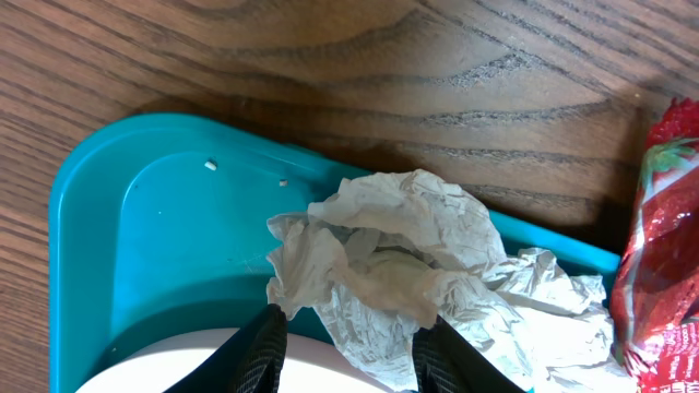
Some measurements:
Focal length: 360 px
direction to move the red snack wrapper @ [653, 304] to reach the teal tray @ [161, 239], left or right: left
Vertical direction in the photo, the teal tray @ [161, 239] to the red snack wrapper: down.
